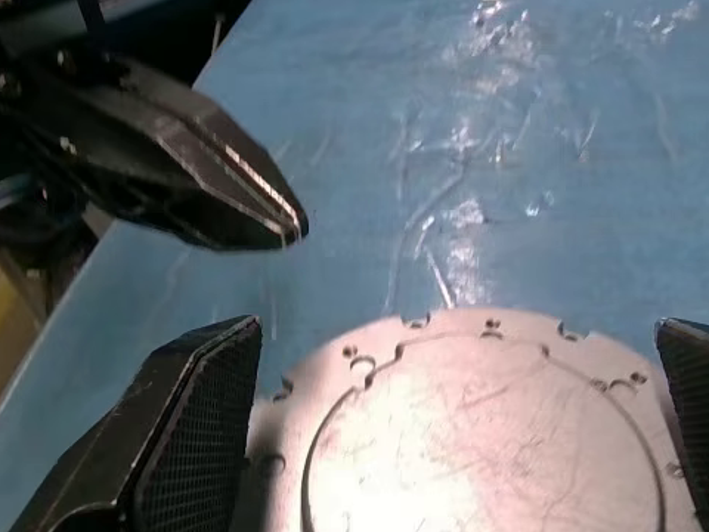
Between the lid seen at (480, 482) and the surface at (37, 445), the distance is 15 cm.
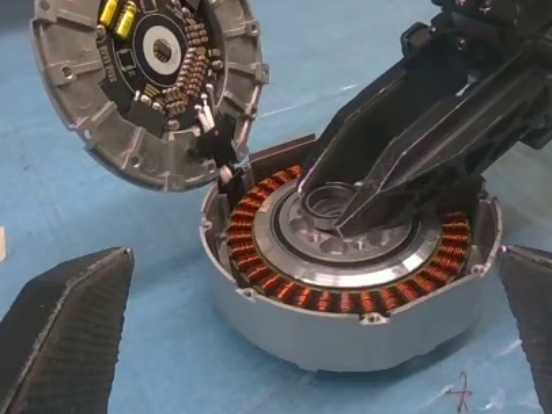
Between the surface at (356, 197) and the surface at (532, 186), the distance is 11 cm.
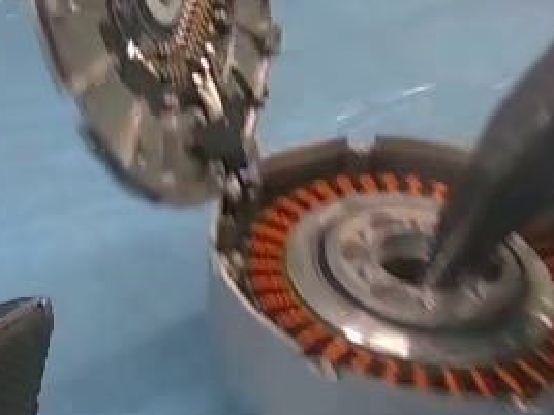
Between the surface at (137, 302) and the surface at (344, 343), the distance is 9 cm.
